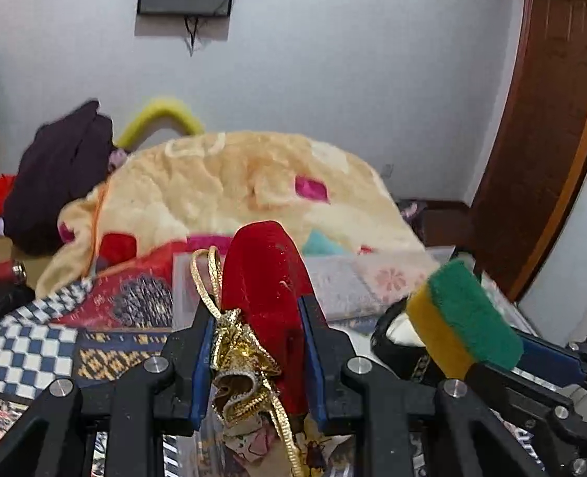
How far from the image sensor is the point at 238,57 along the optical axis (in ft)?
4.146

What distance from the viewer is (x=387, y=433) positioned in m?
0.058

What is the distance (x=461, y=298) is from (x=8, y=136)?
1.798 meters

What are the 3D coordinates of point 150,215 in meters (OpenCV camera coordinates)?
(-0.276, -0.043, 0.578)

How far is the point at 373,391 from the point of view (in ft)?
0.232

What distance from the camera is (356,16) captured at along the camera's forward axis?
1.283 m

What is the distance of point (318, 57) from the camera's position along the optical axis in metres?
1.367

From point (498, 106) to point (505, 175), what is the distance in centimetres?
49.8

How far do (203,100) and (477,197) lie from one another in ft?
6.664

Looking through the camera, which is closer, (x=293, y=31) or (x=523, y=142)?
(x=293, y=31)

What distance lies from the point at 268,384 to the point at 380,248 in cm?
56.7

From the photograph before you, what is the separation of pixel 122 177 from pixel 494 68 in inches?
91.28

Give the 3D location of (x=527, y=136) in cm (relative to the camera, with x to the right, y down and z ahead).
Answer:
(157.6, -64.0, 163.0)

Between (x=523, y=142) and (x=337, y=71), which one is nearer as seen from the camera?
(x=337, y=71)

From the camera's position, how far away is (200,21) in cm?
111.1

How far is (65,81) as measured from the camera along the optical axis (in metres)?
1.041

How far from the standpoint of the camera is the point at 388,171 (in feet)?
6.226

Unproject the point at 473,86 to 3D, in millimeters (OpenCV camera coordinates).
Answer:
(1220, -968, 1712)

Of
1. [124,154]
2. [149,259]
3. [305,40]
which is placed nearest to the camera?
[149,259]

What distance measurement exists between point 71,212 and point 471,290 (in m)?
0.656

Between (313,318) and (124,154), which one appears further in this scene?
(124,154)

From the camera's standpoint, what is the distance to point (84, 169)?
61.3 cm

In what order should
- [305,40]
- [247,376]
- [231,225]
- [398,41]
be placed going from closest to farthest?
1. [247,376]
2. [231,225]
3. [305,40]
4. [398,41]
